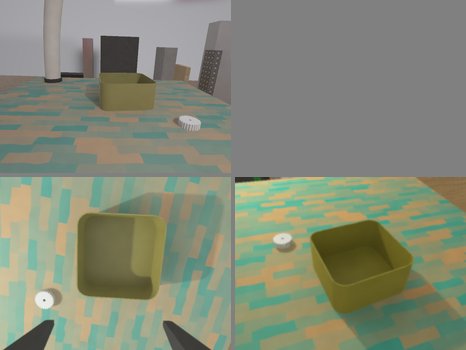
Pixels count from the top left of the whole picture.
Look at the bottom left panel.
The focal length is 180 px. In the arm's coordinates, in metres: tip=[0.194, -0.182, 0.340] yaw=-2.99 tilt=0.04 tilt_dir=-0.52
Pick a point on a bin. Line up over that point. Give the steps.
Bin: at (119, 255)
Where the gripper would land: (113, 253)
Error right in the picture ≈ 0.018 m
Error up in the picture ≈ -0.005 m
Picture right, in the arm's axes = (cos(yaw), sin(yaw)) = (cos(-2.99), sin(-2.99)) = (-0.989, -0.151)
Picture up, in the arm's axes = (-sin(yaw), cos(yaw)) = (0.151, -0.989)
Move = error right × picture right + error up × picture up = 0.018 × (-0.989, -0.151) + (-0.005) × (0.151, -0.989) = (-0.019, 0.002) m
Goal = tip + move = (0.194, -0.182) + (-0.019, 0.002) = (0.175, -0.180) m
Length of the move = √((-0.019)² + 0.002²) = 0.019 m
Lined up already (within 0.02 m)? 0.019 < 0.02, so yes
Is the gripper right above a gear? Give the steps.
Gear: at (45, 299)
Where the gripper would land: (113, 253)
Error right in the picture ≈ -0.184 m
Error up in the picture ≈ -0.127 m
Picture right, in the arm's axes = (cos(yaw), sin(yaw)) = (cos(-2.99), sin(-2.99)) = (-0.989, -0.151)
Picture up, in the arm's axes = (-sin(yaw), cos(yaw)) = (0.151, -0.989)
Move = error right × picture right + error up × picture up = -0.184 × (-0.989, -0.151) + (-0.127) × (0.151, -0.989) = (0.163, 0.153) m
Goal = tip + move = (0.194, -0.182) + (0.163, 0.153) = (0.357, -0.029) m
Length of the move = √(0.163² + 0.153²) = 0.224 m
Lined up (within 0.02 m)? 0.224 ≥ 0.02, so no
